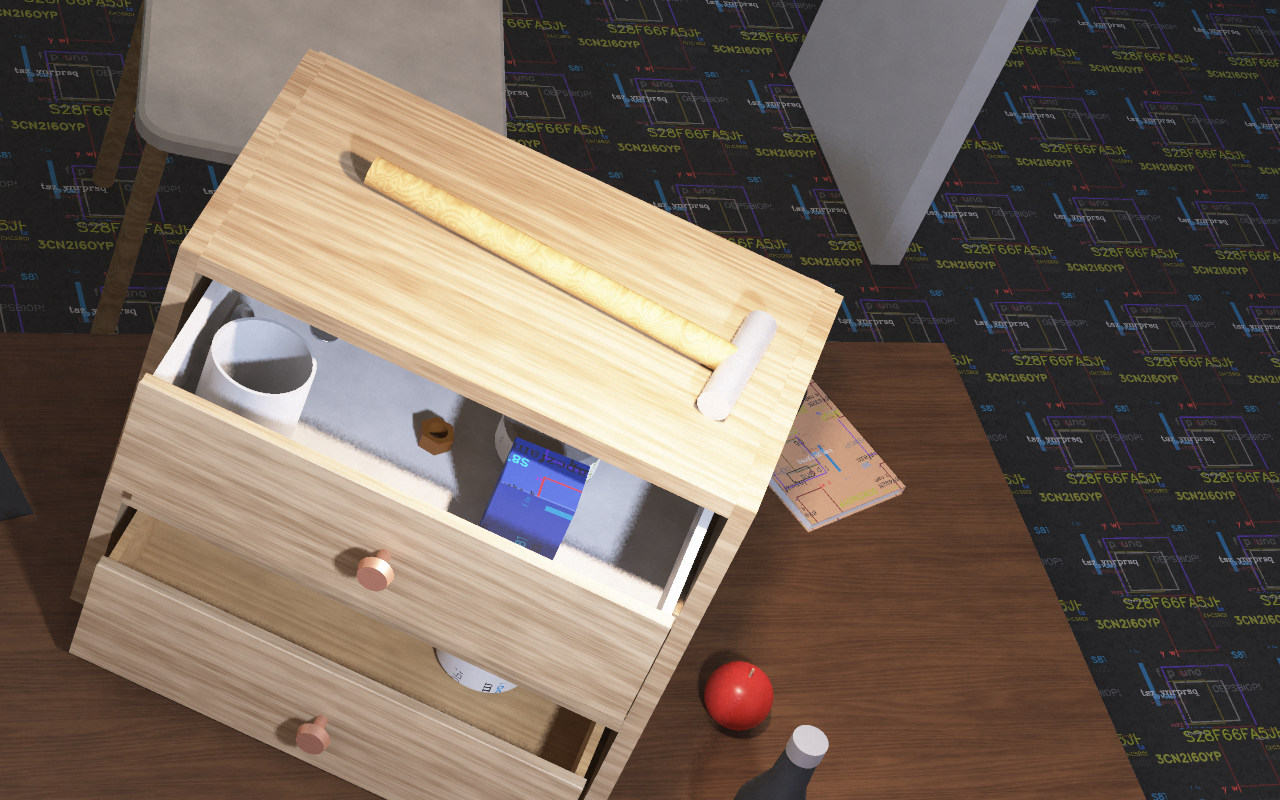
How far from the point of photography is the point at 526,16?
489.8 cm

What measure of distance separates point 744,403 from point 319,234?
352 mm

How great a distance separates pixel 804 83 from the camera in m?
4.951

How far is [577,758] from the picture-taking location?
9.183ft

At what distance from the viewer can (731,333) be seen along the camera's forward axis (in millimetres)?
2645

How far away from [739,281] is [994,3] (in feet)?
6.074

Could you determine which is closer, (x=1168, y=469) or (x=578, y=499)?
(x=578, y=499)

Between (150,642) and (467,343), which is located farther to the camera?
(150,642)

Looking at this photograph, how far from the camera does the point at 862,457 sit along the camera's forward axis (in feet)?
10.523

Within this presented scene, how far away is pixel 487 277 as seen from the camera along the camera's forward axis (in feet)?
8.529

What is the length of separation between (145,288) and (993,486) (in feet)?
4.701

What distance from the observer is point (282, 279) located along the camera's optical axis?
252.7 cm

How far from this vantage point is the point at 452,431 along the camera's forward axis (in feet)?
8.676

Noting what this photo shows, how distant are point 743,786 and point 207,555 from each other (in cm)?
50.8

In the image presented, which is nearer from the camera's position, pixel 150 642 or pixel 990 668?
pixel 150 642

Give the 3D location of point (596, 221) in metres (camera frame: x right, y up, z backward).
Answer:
(-0.035, 0.143, -2.684)

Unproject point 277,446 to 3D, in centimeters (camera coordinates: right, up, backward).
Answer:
(-26.3, -3.4, -243.9)
